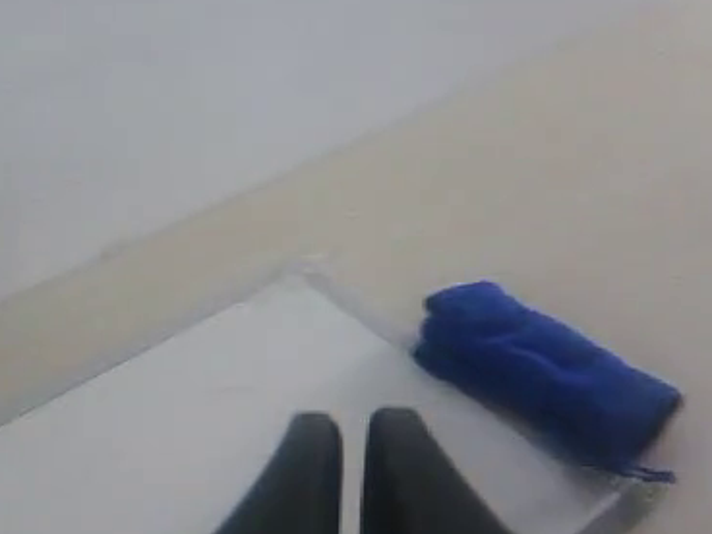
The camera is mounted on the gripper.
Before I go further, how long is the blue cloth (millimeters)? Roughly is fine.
about 157 millimetres
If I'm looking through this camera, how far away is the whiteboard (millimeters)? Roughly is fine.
about 537 millimetres
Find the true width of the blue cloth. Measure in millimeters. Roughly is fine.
about 64 millimetres
